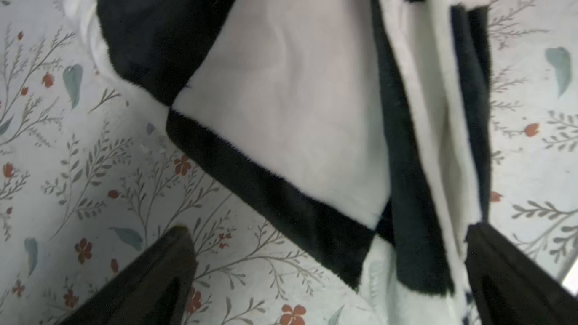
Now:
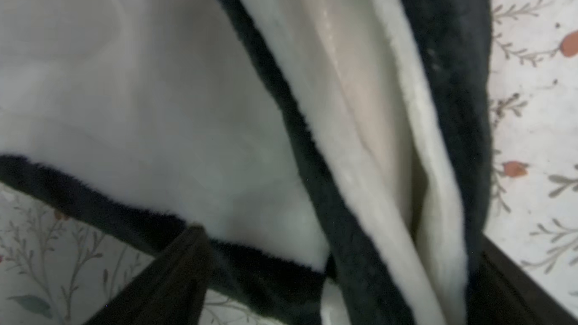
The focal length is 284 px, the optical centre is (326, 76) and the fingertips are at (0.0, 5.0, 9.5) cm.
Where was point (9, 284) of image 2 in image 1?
[115, 216]
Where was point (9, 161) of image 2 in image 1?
[185, 123]
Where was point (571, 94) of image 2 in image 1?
[529, 158]
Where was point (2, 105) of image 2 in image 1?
[195, 87]
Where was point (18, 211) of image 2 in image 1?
[147, 162]
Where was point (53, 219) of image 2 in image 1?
[173, 172]
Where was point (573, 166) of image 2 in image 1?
[527, 201]
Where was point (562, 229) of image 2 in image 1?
[518, 241]
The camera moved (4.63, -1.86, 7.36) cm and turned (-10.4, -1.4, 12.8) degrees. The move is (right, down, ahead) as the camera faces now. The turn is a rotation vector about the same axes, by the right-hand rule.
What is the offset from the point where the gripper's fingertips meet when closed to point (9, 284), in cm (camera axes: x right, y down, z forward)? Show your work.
Match in image 1: (115, 216)
Lens distortion: small
Without the rotation = (115, 216) rotated by (10.4, 1.4, -12.8) degrees = (169, 193)
Shift in x = 169 - 9 = 160 px
Pixels from centre = 169 - 326 = -157 px
Depth = (focal length × move right - pixels from centre × move ahead) / shift = (284 × 4.63 - (-157) × 7.36) / 160 = (1314.92 - (-1155.52)) / 160 = 2470.44 / 160 = 15.4 cm
Right of the camera ≈ -17.3 cm
Down from the camera ≈ 10.6 cm
From the fingertips = (right, down, depth) - fingertips = (-17.3, 10.6, 15.4) - (0.0, 5.0, 9.5) = (-17.3, 5.6, 5.9) cm
Between the fingers? no
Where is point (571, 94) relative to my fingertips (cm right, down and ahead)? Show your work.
Match in image 1: (529, 158)
Lens distortion: small, but non-square pixels can throw off triangulation
Estimated depth ≈ 9.3 cm
Right of the camera = (x - centre x) × depth / focal length = (571 - 326) × 9.3 / 284 = 8.0 cm
Down from the camera = (y - centre y) × depth / focal length = (94 - 76) × 9.3 / 284 = 0.6 cm
From the fingertips = (right, down, depth) - fingertips = (8.0, 0.6, 9.3) - (0.0, 5.0, 9.5) = (8.0, -4.4, -0.2) cm
Between the fingers? no
